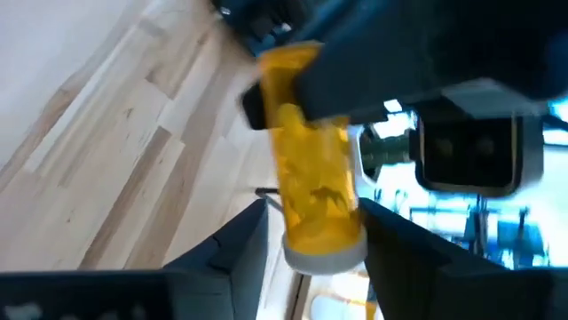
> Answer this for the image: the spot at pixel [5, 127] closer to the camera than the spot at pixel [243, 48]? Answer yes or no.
yes
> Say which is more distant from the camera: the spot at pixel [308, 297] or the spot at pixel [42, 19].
The spot at pixel [308, 297] is the farther one.
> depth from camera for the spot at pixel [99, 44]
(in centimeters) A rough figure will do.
I'd say 32 cm.
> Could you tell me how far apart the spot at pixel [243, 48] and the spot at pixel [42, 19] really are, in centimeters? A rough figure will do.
Roughly 28 cm.
